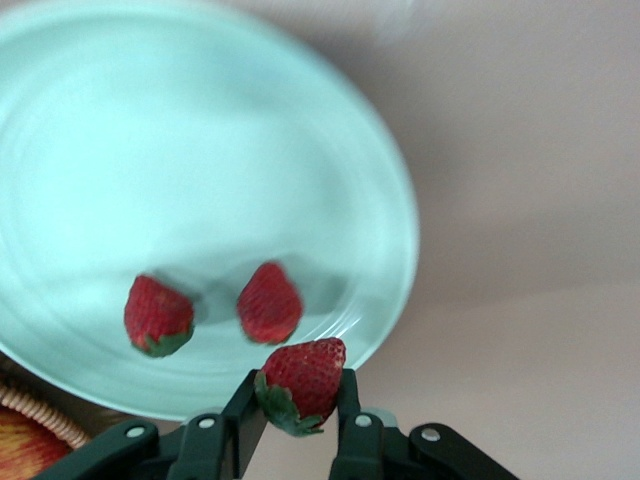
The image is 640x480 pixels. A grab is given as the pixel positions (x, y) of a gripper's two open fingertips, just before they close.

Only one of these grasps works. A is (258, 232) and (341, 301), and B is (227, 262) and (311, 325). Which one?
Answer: B

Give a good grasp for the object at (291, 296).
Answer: [[217, 293], [323, 297]]

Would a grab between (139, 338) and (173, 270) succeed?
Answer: Yes

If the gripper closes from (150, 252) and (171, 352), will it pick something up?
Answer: Yes

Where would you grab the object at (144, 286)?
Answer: [[123, 271], [197, 335]]

